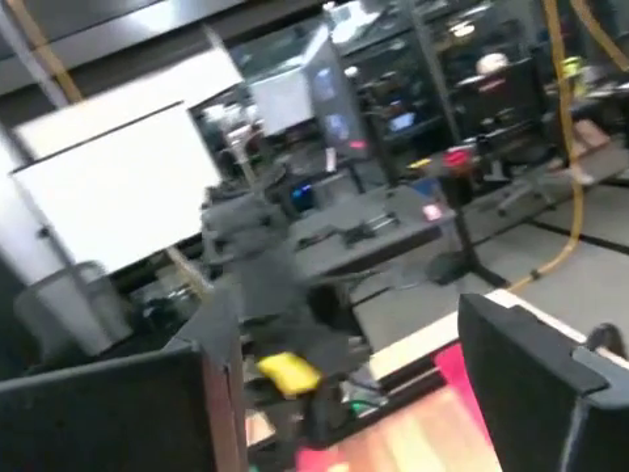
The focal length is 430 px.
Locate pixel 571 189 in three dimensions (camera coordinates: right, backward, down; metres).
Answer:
(2.031, -3.148, -0.368)

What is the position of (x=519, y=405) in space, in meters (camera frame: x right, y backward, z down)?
(0.037, -0.073, 0.031)

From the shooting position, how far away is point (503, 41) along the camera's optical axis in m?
3.424

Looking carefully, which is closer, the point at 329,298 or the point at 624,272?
the point at 329,298

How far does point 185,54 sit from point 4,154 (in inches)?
55.84

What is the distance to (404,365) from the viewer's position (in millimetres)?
764

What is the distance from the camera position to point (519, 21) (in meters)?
3.387

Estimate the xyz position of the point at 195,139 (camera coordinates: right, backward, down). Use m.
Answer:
(-0.817, -3.057, -0.674)

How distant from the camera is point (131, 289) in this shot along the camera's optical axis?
127.23 inches

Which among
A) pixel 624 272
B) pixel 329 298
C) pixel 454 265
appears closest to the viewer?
pixel 329 298

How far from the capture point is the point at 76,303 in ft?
8.192

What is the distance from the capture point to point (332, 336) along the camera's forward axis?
403 millimetres

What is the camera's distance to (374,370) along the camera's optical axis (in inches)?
31.26

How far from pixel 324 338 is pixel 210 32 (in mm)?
3343

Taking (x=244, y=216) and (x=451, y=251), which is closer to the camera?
(x=244, y=216)

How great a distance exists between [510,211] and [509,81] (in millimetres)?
1488

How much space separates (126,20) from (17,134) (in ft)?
3.652

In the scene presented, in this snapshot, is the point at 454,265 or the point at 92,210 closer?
the point at 454,265

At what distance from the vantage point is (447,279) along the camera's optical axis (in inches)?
106.07

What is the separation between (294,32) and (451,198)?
6.264 ft

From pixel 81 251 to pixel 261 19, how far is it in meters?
2.129

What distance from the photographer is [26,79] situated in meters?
3.110

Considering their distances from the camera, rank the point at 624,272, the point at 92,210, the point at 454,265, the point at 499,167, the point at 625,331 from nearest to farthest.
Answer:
the point at 625,331 → the point at 624,272 → the point at 454,265 → the point at 92,210 → the point at 499,167
